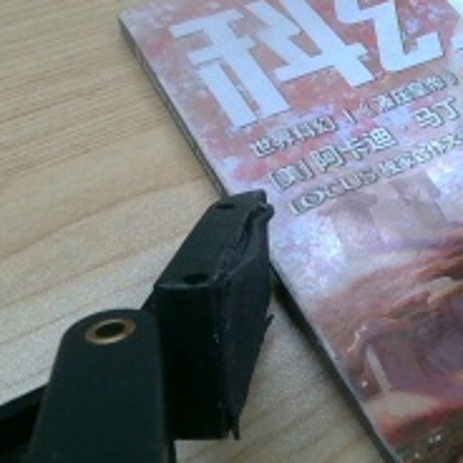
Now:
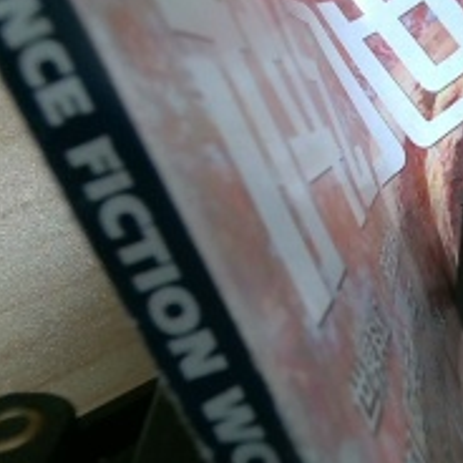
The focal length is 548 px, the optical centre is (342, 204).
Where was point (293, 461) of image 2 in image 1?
moved
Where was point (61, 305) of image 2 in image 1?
hidden
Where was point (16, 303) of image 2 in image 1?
hidden
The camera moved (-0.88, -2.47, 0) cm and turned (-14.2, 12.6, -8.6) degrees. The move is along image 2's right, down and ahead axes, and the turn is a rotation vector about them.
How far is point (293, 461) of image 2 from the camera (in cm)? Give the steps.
Same point in image 1: it moved, so can't triangulate
Estimated depth ≈ 3.7 cm
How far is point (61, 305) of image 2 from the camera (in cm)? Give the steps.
Same point in image 1: hidden, so can't triangulate
Estimated depth ≈ 9.3 cm
